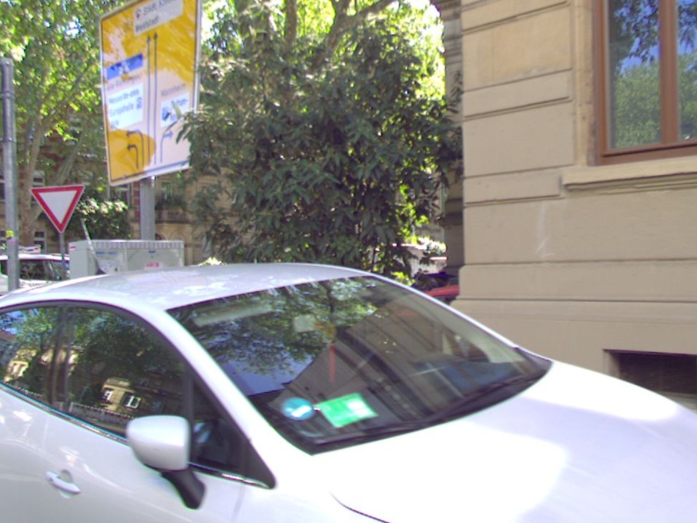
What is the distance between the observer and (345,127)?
7.12 m

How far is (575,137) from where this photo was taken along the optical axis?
17.9 ft

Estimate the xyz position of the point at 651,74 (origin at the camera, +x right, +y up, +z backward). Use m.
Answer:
(2.15, 1.28, -5.38)

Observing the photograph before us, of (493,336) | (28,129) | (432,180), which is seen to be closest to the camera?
(493,336)

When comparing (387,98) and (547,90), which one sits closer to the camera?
(547,90)

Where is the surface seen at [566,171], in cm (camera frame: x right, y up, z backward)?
(157, 63, -551)

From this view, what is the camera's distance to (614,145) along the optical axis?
5473 mm

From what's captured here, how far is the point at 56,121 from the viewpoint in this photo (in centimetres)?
4565

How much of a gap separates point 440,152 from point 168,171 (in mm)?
6607

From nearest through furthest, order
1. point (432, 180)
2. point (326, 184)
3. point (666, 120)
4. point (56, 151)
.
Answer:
1. point (666, 120)
2. point (326, 184)
3. point (432, 180)
4. point (56, 151)

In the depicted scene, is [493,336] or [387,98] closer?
[493,336]

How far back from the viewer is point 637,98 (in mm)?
5486

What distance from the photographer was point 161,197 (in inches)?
2250

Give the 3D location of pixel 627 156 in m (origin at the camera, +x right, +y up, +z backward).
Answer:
(2.00, 0.73, -5.47)

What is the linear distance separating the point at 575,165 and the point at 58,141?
50.6 metres

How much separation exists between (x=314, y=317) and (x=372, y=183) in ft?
17.5

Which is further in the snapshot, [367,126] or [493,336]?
[367,126]

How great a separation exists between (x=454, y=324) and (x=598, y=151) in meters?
2.91

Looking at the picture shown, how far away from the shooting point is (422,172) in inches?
304

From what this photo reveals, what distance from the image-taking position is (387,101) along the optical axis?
7590mm

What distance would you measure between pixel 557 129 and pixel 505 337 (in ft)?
9.76

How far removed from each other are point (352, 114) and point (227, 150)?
1.47 m

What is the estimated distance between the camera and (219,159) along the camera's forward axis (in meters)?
7.56
